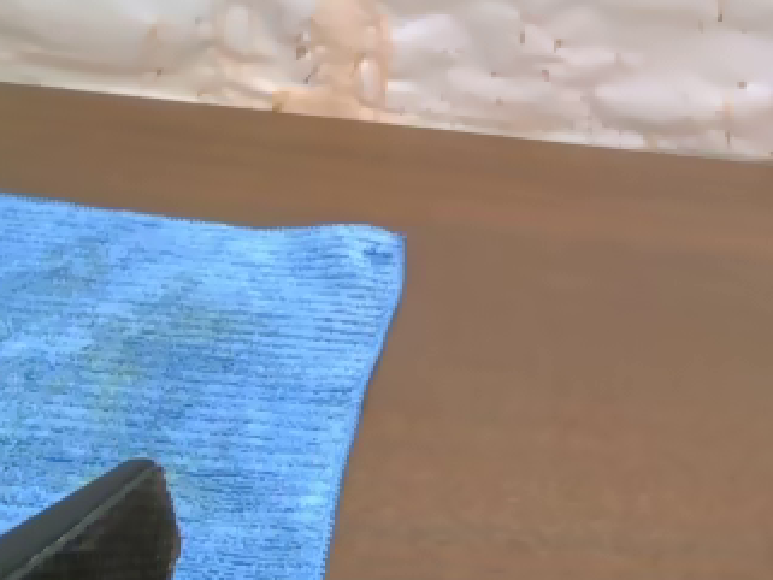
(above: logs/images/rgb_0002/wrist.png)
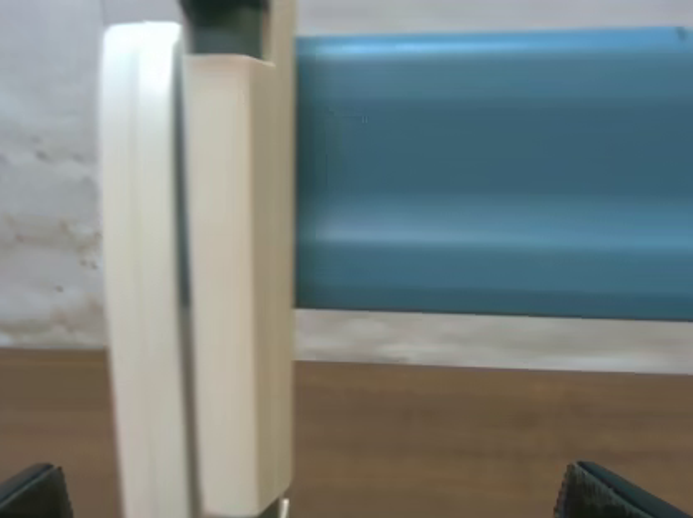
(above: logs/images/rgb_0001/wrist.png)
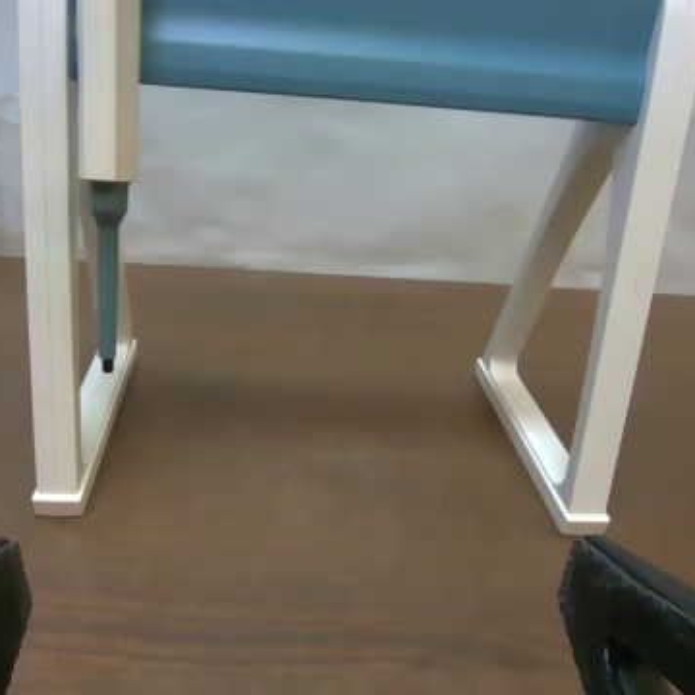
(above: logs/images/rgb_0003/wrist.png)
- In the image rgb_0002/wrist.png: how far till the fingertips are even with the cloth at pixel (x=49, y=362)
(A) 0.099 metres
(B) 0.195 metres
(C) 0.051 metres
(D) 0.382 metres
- (B)
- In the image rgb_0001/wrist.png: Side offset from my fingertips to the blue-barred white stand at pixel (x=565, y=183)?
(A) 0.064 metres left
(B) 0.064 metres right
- (B)
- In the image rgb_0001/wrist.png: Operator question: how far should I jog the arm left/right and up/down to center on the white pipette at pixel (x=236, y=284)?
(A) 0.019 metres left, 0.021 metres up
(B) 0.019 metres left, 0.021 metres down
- (A)
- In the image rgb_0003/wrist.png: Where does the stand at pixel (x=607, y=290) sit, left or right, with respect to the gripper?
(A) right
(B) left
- (A)
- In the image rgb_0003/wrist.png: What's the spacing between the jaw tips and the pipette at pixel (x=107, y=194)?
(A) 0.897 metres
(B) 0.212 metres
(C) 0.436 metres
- (B)
